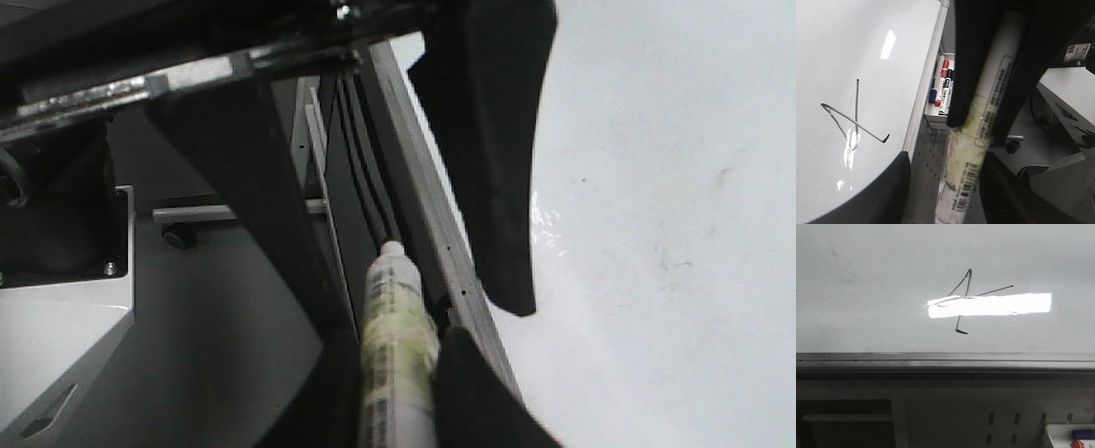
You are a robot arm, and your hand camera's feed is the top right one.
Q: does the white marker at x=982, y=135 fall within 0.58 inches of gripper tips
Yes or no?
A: no
